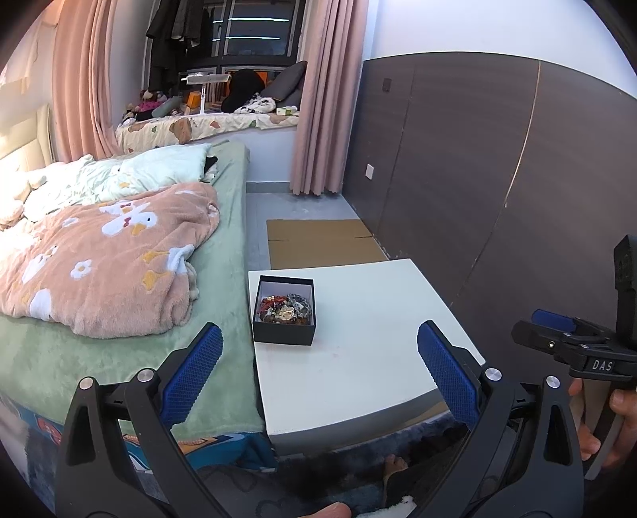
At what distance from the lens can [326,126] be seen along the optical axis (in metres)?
1.608

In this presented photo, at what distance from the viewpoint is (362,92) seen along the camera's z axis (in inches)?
61.23

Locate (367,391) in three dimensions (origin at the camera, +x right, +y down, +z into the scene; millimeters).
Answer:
(81, 227, 361)

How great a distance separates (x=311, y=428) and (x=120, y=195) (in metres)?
0.999

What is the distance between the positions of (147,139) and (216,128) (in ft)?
1.911

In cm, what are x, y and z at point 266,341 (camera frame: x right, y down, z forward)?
(-9.3, 15.2, 41.2)

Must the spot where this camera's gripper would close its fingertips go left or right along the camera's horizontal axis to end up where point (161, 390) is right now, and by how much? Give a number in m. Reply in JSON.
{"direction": "left", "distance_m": 0.054}

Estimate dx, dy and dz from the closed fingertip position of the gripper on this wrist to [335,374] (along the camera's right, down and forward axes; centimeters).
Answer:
(2.8, 16.8, 25.3)

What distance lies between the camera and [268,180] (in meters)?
1.945

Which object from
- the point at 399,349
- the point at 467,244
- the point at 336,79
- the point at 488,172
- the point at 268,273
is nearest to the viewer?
the point at 399,349

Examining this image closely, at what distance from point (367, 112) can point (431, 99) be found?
27.16 inches

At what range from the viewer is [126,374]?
295 mm

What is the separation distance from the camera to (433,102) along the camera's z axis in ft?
2.989

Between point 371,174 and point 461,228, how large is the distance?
862 mm

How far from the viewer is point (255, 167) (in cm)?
184.0

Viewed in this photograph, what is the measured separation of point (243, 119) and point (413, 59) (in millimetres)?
1254

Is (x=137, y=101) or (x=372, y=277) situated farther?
(x=137, y=101)

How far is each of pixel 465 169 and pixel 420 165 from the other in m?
0.305

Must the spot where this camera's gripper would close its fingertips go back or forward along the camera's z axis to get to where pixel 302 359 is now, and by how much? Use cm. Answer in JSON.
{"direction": "forward", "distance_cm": 27.0}

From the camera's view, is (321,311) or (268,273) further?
(268,273)

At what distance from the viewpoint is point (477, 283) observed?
31.44 inches

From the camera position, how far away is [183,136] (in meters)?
1.498

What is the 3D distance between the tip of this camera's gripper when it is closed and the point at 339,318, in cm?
37.1

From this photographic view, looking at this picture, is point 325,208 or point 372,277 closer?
point 372,277

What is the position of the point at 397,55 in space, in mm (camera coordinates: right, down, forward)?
(484, -1225, 1062)

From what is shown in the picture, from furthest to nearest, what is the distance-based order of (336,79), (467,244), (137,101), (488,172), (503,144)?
(137,101)
(336,79)
(467,244)
(488,172)
(503,144)

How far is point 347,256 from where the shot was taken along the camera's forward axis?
1420 millimetres
